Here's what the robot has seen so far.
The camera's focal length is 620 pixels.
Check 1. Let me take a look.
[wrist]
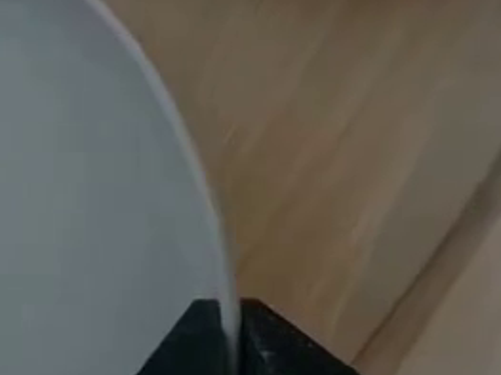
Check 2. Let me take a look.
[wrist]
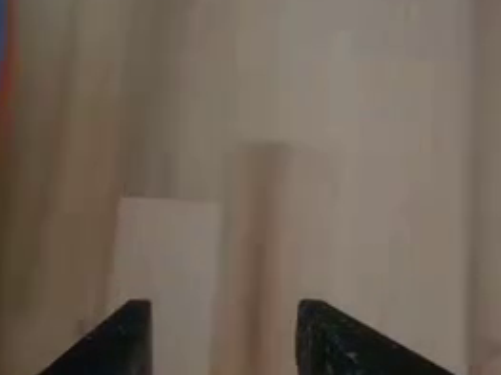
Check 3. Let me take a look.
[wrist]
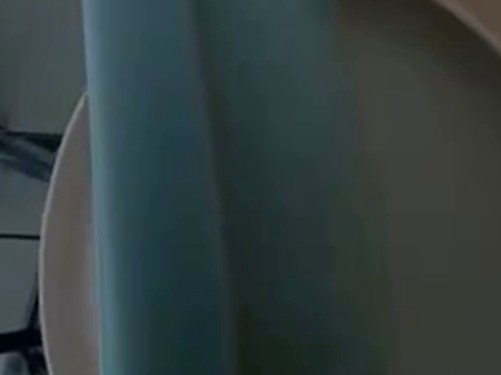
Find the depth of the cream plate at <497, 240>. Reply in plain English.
As far as I can tell, the cream plate at <497, 240> is 5.1 inches from the camera.
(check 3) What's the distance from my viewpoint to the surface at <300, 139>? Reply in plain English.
The surface at <300, 139> lies at roughly 2.4 inches from the camera.
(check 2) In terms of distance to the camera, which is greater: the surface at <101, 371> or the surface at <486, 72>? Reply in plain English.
Comparing how far the surface at <101, 371> and the surface at <486, 72> are from the camera, the farther is the surface at <486, 72>.
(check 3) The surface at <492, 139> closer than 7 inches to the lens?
yes
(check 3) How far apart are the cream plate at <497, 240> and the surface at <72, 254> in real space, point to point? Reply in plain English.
From the cream plate at <497, 240> to the surface at <72, 254> it is 5.1 inches.
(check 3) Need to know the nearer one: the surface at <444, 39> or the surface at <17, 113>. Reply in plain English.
Checking the surface at <444, 39> against the surface at <17, 113>, the one with less depth is the surface at <444, 39>.
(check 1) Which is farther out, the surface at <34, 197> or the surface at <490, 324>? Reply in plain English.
Of the surface at <34, 197> and the surface at <490, 324>, the camera is farther from the surface at <490, 324>.
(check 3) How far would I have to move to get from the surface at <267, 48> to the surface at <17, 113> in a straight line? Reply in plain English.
The segment joining the surface at <267, 48> and the surface at <17, 113> has a length of 75.6 inches.
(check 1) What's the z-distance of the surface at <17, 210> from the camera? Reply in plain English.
Relative to the camera, the surface at <17, 210> sits at a depth of 4.8 inches.
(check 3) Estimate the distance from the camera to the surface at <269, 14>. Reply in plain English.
In camera coordinates, the surface at <269, 14> has a depth of 2.5 inches.
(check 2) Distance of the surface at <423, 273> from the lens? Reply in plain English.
The depth of the surface at <423, 273> is 9.2 inches.
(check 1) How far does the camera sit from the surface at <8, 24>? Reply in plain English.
Seen from the camera, the surface at <8, 24> lies at a depth of 4.7 inches.
